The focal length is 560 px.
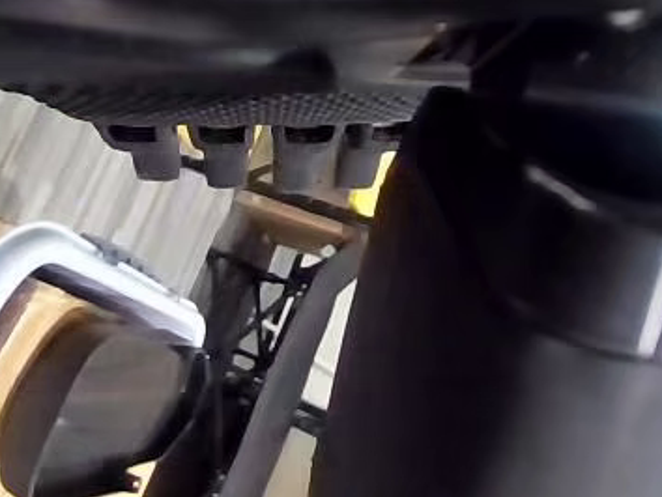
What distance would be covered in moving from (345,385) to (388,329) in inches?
0.44

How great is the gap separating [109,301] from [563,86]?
472 millimetres

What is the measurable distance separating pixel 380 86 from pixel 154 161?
67 millimetres

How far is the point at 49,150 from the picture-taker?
1085mm

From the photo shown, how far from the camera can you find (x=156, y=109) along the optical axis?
0.08 m

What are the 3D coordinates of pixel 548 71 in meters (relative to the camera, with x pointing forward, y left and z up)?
(0.053, -0.019, 0.016)

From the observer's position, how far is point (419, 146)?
2.10 inches

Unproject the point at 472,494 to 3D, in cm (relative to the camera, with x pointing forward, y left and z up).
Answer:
(5.0, -1.2, -2.1)

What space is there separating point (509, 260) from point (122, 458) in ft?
1.83

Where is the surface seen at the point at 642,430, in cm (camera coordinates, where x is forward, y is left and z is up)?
(4.7, -2.4, -1.4)

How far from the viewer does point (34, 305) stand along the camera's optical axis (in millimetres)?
389

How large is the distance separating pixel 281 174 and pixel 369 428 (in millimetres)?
99

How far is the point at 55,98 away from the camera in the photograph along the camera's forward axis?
0.07m

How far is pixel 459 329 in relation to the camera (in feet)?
0.16

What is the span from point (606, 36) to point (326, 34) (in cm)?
2.6

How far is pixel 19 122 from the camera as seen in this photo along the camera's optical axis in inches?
38.69

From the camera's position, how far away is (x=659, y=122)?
0.05m

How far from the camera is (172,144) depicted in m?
0.11
